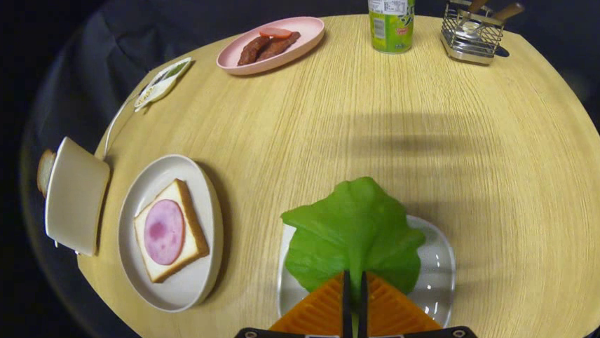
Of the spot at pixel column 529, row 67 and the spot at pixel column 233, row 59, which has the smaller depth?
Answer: the spot at pixel column 529, row 67
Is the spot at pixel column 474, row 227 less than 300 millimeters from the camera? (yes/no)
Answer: yes
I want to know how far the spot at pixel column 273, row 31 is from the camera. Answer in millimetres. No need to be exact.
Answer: 346 millimeters
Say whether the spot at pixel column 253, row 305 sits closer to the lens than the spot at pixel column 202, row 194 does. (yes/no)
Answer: yes
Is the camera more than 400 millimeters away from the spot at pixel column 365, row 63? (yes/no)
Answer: no
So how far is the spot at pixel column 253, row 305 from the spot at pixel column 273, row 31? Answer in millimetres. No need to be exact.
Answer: 457 millimeters
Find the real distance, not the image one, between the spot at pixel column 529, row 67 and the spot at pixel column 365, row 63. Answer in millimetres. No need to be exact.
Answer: 289 millimeters
